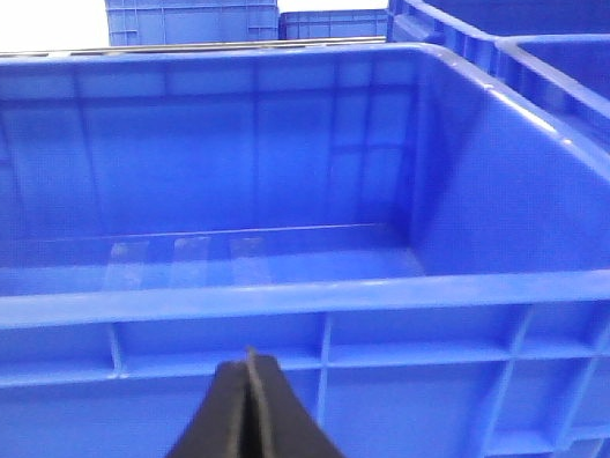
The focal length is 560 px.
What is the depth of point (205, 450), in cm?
8.0
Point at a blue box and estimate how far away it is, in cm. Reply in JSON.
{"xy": [95, 224], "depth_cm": 49.0}
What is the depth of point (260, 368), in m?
0.107
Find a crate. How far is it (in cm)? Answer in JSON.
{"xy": [208, 16], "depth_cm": 121.8}
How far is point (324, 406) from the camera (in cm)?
19.3
